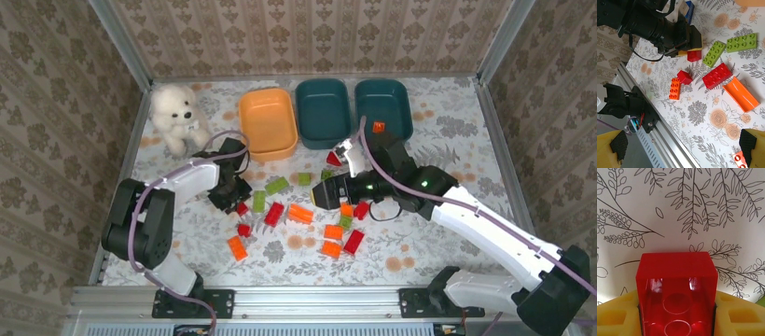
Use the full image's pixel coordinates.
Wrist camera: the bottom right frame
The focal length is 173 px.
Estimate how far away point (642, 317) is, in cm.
7.1
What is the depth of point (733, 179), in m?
0.076
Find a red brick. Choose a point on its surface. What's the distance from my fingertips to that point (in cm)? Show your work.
Where the fingertips would meet: pixel (676, 299), depth ≈ 9.4 cm
Red brick: pixel (676, 293), depth ≈ 7.1 cm
Ahead = object depth - fingertip depth = 7.1 - 9.4 = -2.3 cm
Right of the fingertips ≈ -0.1 cm
Down from the fingertips ≈ -1.1 cm
Distance = √(ahead² + right² + down²) = √((-2.3)² + (-0.1)² + (-1.1)²) = 2.6 cm
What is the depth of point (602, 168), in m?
0.071
